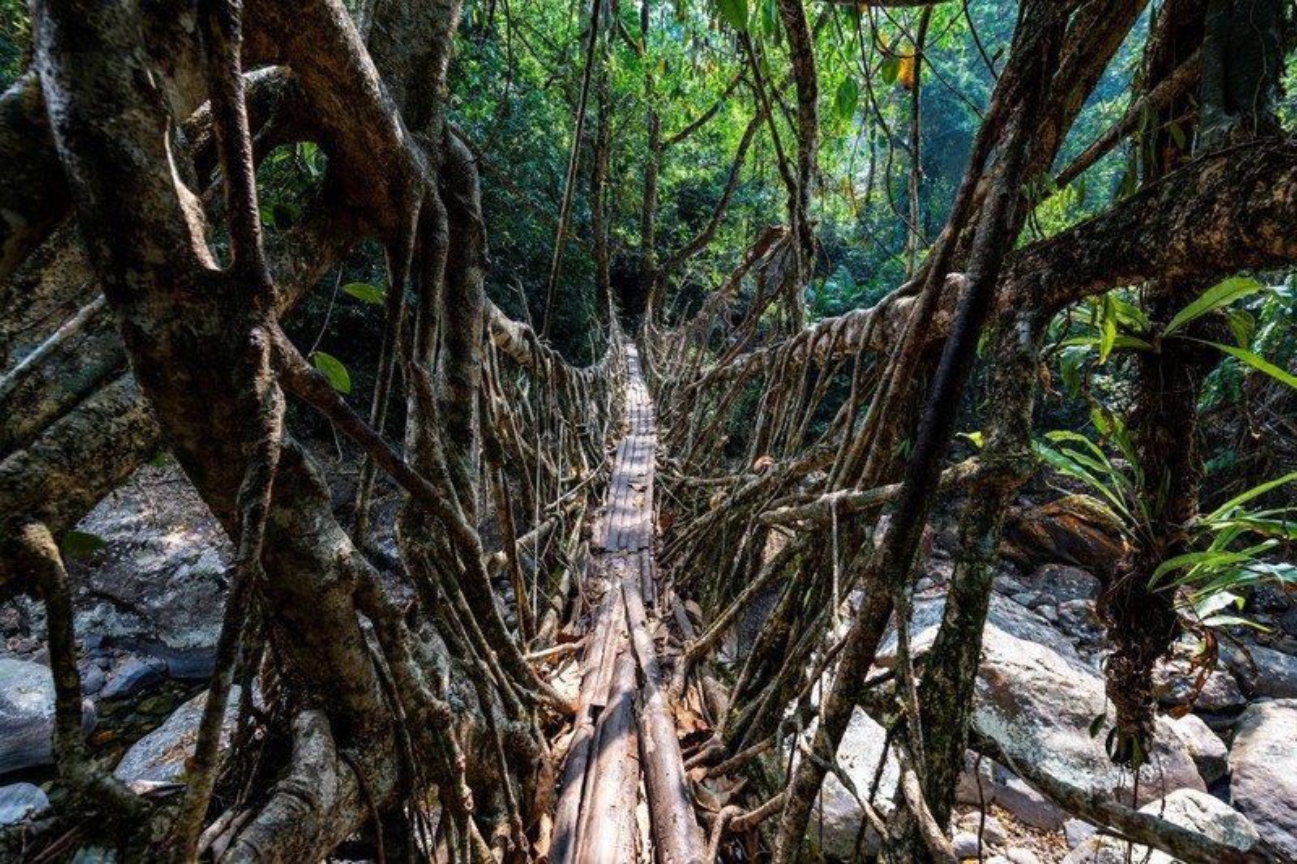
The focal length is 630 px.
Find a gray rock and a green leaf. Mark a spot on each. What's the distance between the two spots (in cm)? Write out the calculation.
Gray rock: pixel (1062, 720), depth: about 307.4 cm
Green leaf: pixel (1197, 563), depth: about 125.2 cm
Difference across the image: about 148.7 cm
Depth difference = 307.4 - 125.2 = 182.2 cm
Straight-line distance = sqrt(difference across the image^2 + depth difference^2) = sqrt(148.7^2 + 182.2^2) = 235.2 cm
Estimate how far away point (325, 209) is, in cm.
124.0
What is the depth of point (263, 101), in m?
1.136
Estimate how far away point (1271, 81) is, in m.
1.047
